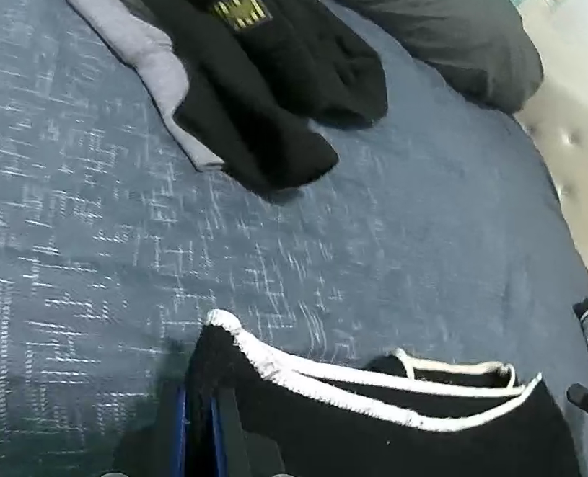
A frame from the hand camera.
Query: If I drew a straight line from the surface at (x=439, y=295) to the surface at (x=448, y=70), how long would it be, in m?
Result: Close to 0.684m.
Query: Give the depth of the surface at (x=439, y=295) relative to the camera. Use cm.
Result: That's 32.3cm.
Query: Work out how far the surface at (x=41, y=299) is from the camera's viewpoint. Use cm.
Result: The surface at (x=41, y=299) sits about 12.6cm away.
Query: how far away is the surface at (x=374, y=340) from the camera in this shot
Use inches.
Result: 9.4in from the camera.
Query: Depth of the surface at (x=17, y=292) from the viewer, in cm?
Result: 12.1cm or so.
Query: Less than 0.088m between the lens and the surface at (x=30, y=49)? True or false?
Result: False.
